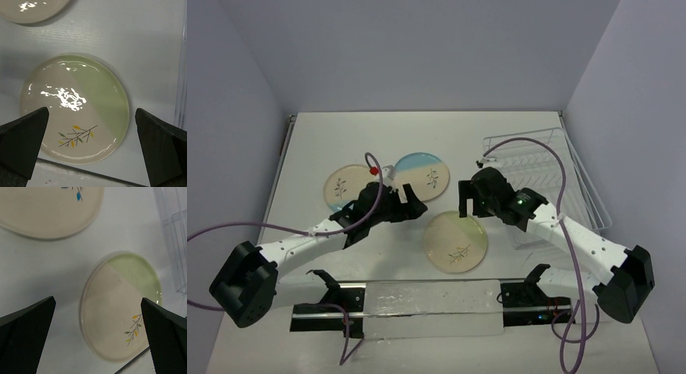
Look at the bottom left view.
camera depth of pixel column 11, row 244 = 191 mm.
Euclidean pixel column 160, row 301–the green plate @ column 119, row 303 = 130 mm.
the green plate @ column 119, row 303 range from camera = 289 mm.
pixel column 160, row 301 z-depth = 356 mm.
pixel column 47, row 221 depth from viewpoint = 213 mm.
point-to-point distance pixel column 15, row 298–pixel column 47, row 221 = 110 mm.
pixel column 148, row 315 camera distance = 121 mm.
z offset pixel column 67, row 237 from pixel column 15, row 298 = 33 mm.
